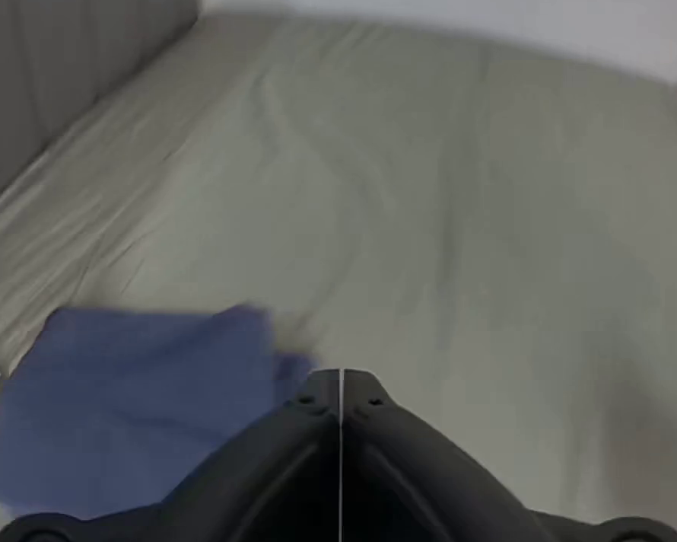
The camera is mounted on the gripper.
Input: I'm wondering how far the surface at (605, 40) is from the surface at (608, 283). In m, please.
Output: Roughly 0.854 meters.
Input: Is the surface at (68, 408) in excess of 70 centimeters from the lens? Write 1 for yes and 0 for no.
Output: 0
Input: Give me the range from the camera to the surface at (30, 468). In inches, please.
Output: I'd say 10.1 inches.
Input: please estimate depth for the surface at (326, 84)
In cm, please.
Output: About 69.2 centimeters.
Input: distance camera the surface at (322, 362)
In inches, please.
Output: Depth: 14.0 inches.
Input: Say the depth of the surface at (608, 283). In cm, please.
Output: Maybe 42.6 centimeters.
